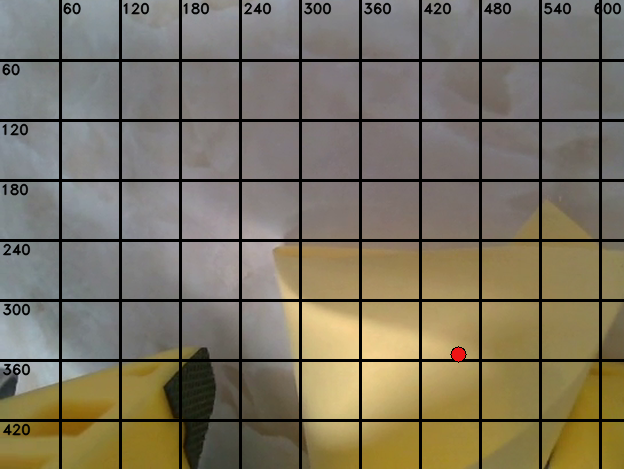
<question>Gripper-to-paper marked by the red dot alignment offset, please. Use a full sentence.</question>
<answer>To face the paper marked by the red dot head-on, the hand should translate 1.7 centimeters to the right and 1.0 centimeters up.</answer>
